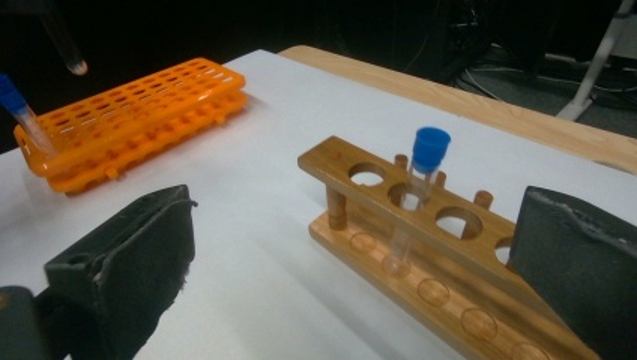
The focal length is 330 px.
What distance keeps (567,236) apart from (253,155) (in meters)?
0.327

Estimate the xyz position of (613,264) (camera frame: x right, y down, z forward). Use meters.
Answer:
(0.055, 0.016, 0.060)

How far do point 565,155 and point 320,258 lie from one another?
26.3 cm

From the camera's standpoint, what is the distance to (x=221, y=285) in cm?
24.7

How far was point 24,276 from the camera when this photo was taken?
0.889ft

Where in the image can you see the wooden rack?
[419,248]

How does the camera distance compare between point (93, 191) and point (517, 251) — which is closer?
point (517, 251)

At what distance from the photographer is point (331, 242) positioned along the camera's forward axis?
9.89 inches

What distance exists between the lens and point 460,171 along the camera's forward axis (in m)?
0.314

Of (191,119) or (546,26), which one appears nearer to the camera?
(191,119)

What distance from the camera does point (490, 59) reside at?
75.12 inches

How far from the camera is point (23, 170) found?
1.276 ft

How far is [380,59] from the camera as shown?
161.0cm

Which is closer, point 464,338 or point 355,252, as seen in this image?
point 464,338

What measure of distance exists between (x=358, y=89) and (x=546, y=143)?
0.783ft

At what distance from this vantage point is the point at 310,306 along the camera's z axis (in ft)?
0.748

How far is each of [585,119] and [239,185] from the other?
64.96 inches

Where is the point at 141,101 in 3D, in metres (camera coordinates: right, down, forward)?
(-0.210, -0.094, 0.388)
